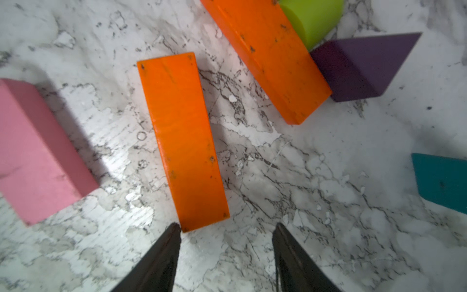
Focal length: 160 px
- Suppose the deep pink bar seen at (46, 177) is moved to where the orange bar seen at (169, 75) now sits. Which way does it go in the image, right or left?
- Right
- If a marble started at the lime-green cylindrical stub seen at (313, 16) and rolled straight toward the left edge of the photo, would it cross the photo's centre line?
- Yes
- If the orange bar seen at (169, 75) were shoved sideways into the lime-green cylindrical stub seen at (313, 16), which side of the orange bar seen at (169, 75) would take the hit, right or left, as the camera sees it?
- Right
- With image rows numbered from the top starting at zero, is the row number of the deep pink bar seen at (46, 177) larger than that of the orange bar seen at (169, 75)?
- Yes
- Reading the picture downward from its upper edge, which comes last, the deep pink bar seen at (46, 177) or the lime-green cylindrical stub seen at (313, 16)?
- The deep pink bar
